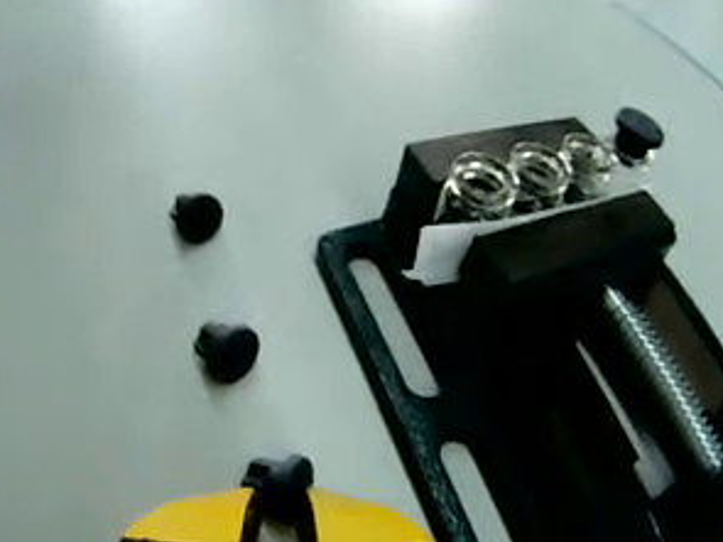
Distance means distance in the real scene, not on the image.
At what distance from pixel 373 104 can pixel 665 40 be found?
12.99 inches

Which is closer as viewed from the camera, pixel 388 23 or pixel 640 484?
pixel 640 484

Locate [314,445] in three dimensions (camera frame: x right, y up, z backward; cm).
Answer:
(-1.2, -4.9, -14.1)

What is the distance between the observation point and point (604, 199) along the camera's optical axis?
154mm

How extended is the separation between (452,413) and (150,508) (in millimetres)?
90

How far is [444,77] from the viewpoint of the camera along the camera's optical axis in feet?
0.89

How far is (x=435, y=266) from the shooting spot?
0.14 m

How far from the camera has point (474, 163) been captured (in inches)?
5.82

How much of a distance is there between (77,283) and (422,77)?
0.20 m

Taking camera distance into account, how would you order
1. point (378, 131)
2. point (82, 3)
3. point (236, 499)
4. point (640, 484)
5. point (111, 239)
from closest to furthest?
point (236, 499) → point (640, 484) → point (111, 239) → point (378, 131) → point (82, 3)

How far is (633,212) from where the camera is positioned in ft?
0.50

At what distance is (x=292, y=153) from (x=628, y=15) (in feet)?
1.27

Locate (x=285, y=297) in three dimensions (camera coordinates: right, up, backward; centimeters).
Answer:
(-2.5, -0.9, -17.1)

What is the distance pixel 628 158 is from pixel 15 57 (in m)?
0.34

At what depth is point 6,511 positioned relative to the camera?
112 mm

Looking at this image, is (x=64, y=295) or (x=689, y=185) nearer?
(x=64, y=295)

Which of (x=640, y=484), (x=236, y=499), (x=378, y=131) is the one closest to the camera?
(x=236, y=499)

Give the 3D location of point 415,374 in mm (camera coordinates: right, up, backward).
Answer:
(17, -32, -158)

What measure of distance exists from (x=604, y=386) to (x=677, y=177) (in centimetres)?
17.0

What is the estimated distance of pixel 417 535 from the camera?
0.09m

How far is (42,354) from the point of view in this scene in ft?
0.47

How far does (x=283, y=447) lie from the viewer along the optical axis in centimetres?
14.0

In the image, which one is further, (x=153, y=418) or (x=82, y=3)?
(x=82, y=3)
